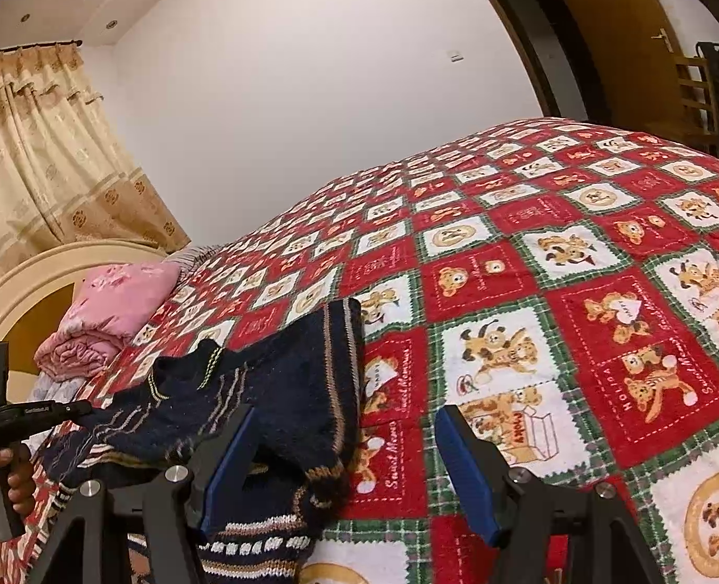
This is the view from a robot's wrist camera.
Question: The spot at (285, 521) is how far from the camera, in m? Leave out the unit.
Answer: 0.13

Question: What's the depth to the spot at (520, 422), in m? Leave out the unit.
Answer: 0.14

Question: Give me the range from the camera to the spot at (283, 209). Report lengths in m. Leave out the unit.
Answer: 1.95

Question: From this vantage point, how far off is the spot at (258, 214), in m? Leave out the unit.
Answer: 1.96

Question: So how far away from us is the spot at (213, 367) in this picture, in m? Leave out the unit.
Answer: 0.34

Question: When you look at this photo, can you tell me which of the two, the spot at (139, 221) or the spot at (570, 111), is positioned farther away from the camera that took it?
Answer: spot at (570, 111)

